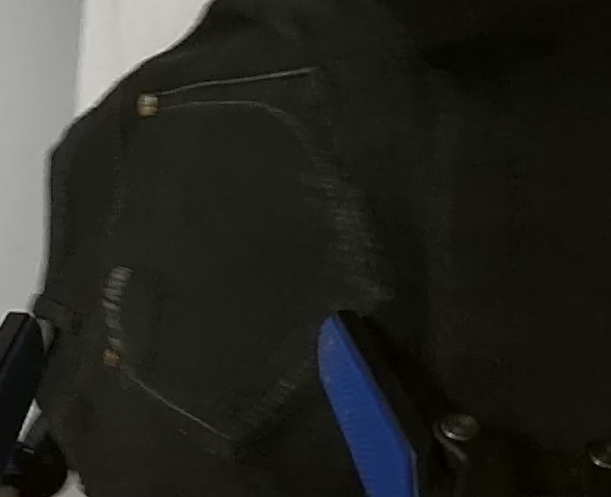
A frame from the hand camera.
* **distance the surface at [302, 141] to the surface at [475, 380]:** 0.09 metres
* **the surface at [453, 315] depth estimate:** 0.11 metres
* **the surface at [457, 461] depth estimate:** 0.08 metres
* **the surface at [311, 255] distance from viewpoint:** 0.15 metres
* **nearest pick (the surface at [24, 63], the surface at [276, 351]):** the surface at [276, 351]
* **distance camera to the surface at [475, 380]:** 0.10 metres
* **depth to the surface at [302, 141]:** 0.16 metres
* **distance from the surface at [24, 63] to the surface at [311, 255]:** 1.50 metres
